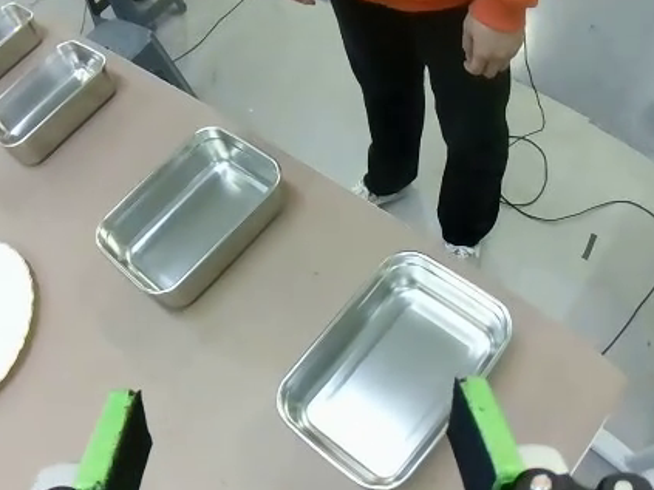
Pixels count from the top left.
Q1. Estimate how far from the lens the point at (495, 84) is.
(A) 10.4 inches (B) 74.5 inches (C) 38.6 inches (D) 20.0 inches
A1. (C)

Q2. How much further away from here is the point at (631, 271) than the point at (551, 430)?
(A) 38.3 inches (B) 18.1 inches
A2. (A)

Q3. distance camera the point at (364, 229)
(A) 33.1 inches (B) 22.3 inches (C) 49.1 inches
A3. (B)

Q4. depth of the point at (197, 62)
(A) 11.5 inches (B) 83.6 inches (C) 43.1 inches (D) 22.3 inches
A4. (B)

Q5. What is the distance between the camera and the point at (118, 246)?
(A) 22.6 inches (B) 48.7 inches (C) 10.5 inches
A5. (A)

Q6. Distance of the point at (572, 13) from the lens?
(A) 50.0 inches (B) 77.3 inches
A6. (B)

